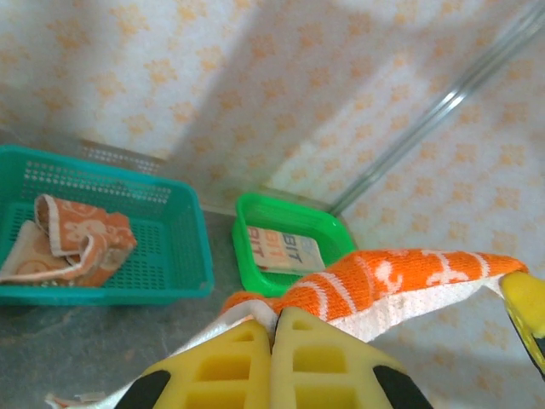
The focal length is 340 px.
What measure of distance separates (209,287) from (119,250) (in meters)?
0.169

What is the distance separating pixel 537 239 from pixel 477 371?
0.293 m

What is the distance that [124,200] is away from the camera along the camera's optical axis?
0.672 m

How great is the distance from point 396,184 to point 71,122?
0.780 meters

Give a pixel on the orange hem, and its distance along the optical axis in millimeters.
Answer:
[383, 285], 151 millimeters

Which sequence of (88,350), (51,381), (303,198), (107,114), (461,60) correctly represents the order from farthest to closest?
1. (303,198)
2. (461,60)
3. (107,114)
4. (88,350)
5. (51,381)

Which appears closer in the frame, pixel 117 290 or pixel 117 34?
pixel 117 290

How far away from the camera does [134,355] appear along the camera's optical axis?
541 mm

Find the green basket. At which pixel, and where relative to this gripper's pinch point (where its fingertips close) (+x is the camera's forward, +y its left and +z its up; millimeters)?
(328, 231), offset (900, -176, -42)

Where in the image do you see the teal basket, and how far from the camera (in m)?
[183, 247], 0.669 m

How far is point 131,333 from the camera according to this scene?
560 millimetres

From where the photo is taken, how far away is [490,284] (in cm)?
21.0

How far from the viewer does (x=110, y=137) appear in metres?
0.666

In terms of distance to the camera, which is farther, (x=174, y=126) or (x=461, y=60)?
(x=461, y=60)

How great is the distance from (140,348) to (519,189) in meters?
0.783

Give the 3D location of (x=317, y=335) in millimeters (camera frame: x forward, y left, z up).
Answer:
(77, -11, -30)

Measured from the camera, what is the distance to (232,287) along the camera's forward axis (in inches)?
29.20

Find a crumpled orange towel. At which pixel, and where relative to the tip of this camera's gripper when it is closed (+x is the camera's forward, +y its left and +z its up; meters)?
(81, 243), offset (0.430, 0.296, -0.025)

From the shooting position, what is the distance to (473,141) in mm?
765

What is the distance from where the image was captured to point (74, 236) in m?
0.553

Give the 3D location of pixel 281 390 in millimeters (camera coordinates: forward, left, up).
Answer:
(58, -2, -32)
